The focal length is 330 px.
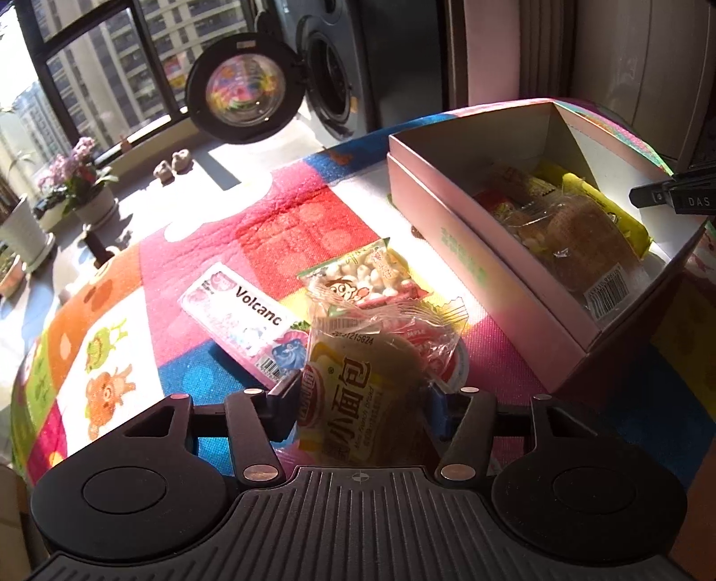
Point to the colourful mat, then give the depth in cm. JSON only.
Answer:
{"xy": [313, 210], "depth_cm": 29.1}

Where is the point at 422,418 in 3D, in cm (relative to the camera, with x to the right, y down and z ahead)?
(2.3, 4.7, 12.0)

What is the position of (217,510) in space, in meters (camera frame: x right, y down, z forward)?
(-0.026, 0.039, 0.047)

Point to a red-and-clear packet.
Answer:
(429, 344)

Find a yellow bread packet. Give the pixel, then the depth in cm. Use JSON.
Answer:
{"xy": [358, 380], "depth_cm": 11.7}

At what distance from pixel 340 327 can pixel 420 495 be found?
7.9 centimetres

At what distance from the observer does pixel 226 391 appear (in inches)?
7.67

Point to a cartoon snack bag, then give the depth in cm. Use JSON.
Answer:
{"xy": [362, 277], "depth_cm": 21.6}

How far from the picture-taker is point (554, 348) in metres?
0.144

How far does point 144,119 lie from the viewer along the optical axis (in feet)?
5.373

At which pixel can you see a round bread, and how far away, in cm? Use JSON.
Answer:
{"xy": [581, 242], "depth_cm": 18.1}

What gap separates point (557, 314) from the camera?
0.133 m

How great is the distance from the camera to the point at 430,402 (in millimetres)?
112

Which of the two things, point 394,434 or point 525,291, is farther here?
point 525,291

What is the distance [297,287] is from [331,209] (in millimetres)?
87

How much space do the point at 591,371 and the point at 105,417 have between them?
33.8 centimetres

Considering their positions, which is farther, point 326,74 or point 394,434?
point 326,74

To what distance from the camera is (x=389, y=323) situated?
12.9cm

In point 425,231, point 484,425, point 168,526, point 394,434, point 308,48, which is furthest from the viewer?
point 308,48

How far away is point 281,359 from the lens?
183mm

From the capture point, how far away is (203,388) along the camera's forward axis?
0.197 metres

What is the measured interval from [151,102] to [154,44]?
41.6 cm

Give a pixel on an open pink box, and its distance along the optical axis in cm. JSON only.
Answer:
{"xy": [452, 215], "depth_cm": 19.1}
